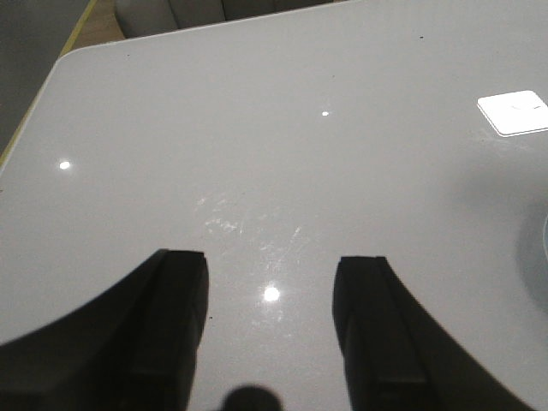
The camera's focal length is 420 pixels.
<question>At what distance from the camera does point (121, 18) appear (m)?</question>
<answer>0.900</answer>
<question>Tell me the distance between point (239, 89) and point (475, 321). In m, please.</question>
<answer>0.446</answer>
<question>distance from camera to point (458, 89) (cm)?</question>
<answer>55.5</answer>
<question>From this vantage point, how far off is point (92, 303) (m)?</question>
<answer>0.086</answer>
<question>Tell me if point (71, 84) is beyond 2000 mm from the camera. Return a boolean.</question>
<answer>False</answer>
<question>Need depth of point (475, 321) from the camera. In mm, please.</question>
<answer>339</answer>
